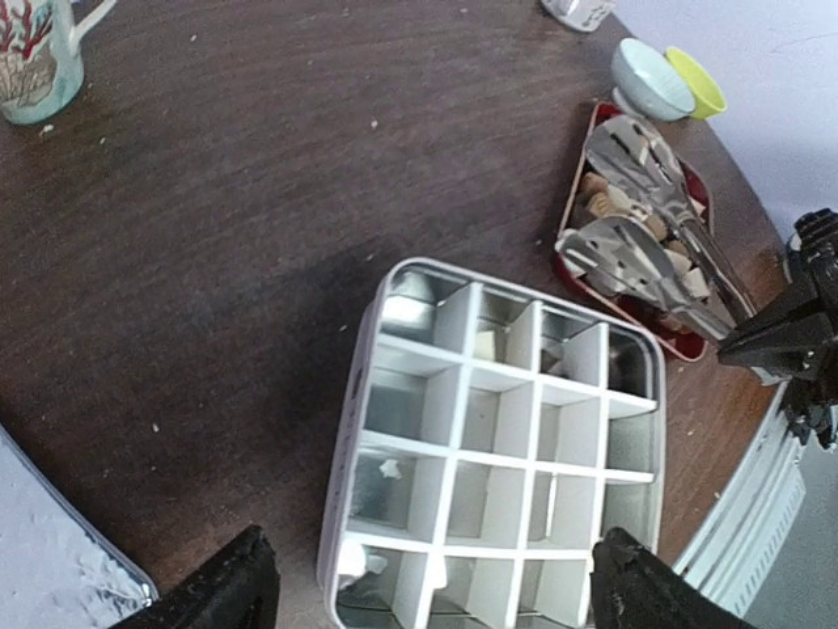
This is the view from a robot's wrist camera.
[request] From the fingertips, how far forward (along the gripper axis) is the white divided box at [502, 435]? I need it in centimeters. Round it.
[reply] Looks like 14 centimeters.
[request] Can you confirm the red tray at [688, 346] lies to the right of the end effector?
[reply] Yes.
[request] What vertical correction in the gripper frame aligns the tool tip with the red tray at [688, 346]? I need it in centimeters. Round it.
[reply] The gripper's vertical error to the red tray at [688, 346], expressed in its own frame, is 6 centimeters down.
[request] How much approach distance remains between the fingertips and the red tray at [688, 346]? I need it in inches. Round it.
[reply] 9 inches more.
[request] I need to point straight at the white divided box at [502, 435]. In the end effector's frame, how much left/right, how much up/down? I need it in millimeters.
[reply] It's 39 millimeters to the right and 72 millimeters down in the gripper's frame.
